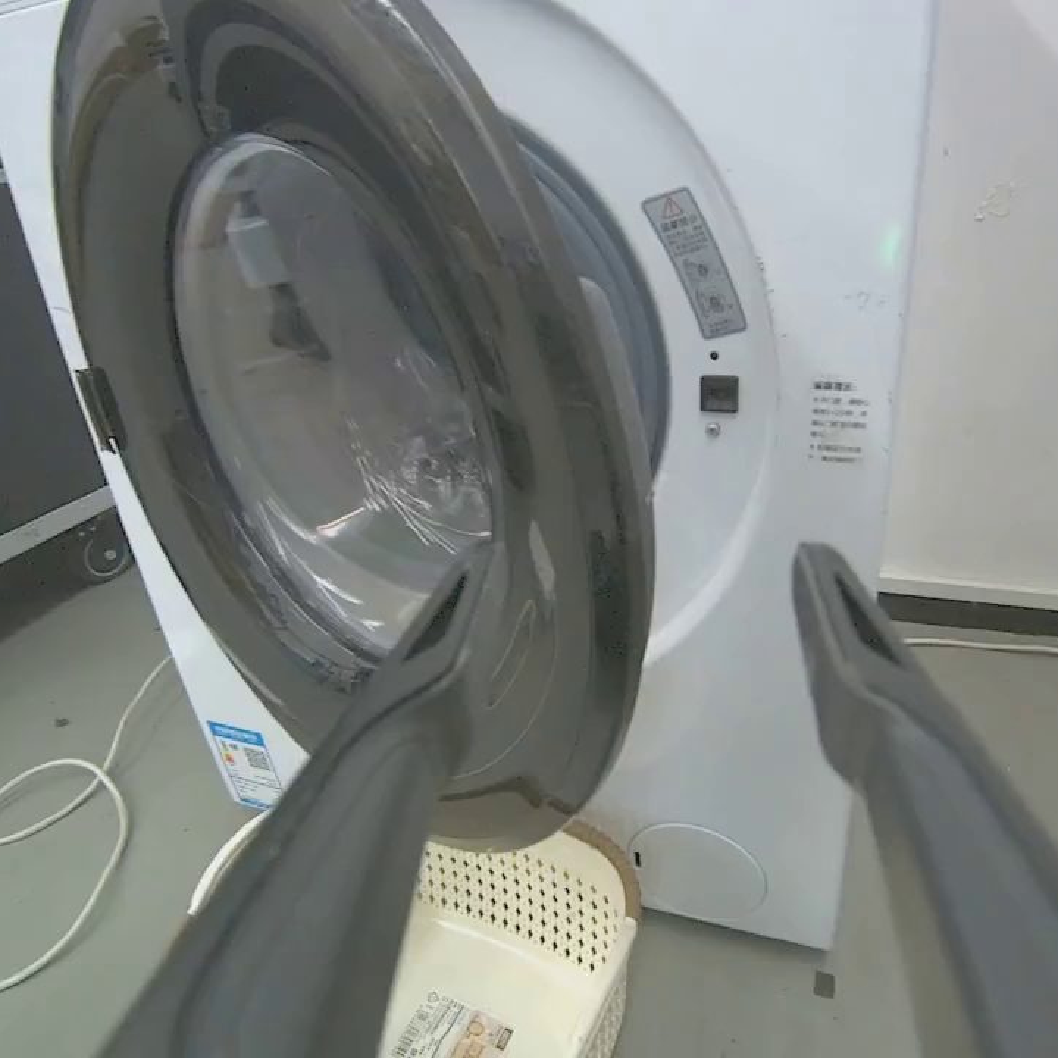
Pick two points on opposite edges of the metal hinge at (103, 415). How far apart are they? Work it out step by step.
Physical span ≈ 6.2 cm
Edges: (87, 368), (116, 451)
Span in pixels = √((116 − 87)² + (451 − 368)²) = 88 px
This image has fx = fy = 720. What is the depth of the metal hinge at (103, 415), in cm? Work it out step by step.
Depth = focal length × physical span / span in pixels = 720 × 6.2 / 88 = 50.7 cm
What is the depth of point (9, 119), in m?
0.474
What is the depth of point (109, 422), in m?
0.514
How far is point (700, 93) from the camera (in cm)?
34.6
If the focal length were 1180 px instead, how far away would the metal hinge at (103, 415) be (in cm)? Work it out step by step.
Depth = focal length × physical span / span in pixels = 1180 × 6.2 / 88 = 83.1 cm
